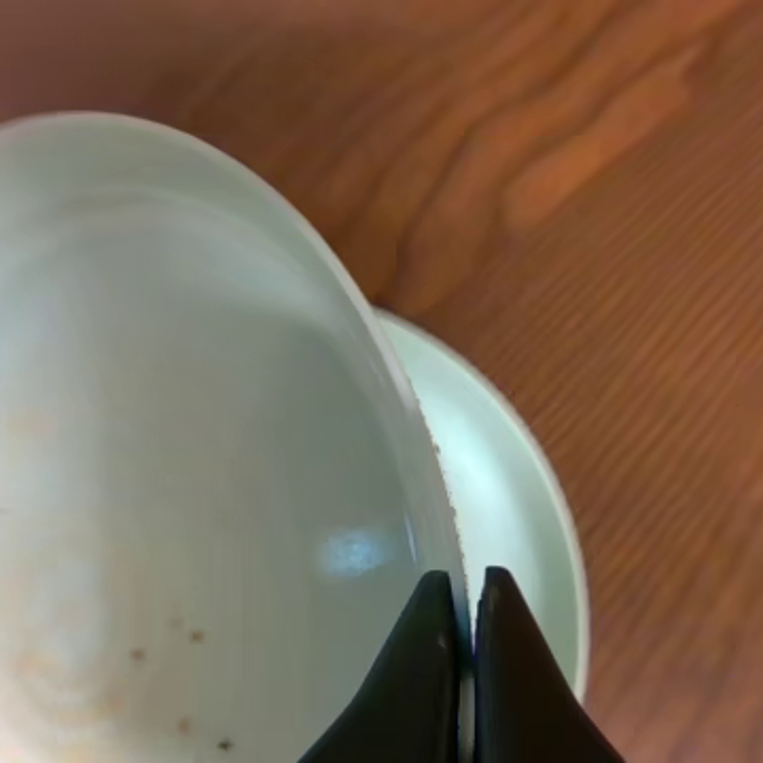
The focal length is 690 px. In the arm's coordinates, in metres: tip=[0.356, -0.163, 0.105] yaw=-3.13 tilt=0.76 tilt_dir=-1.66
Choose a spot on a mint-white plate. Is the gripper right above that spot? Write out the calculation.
Mint-white plate: at (104, 444)
Where the gripper would land: (420, 621)
Error right in the image ≈ -0.066 m
Error up in the image ≈ 0.033 m
Image right, in the arm's axes = (cos(yaw), sin(yaw)) = (cos(-3.13), sin(-3.13)) = (-1.000, -0.012)
Image up, in the arm's axes = (-sin(yaw), cos(yaw)) = (0.012, -1.000)
Move = error right × image right + error up × image up = -0.066 × (-1.000, -0.012) + 0.033 × (0.012, -1.000) = (0.066, -0.032) m
New position = tip + move = (0.356, -0.163) + (0.066, -0.032) = (0.422, -0.195) m
Distance to move = √(0.066² + (-0.032)²) = 0.073 m
Lined up (within 0.02 m)? 0.073 ≥ 0.02, so no
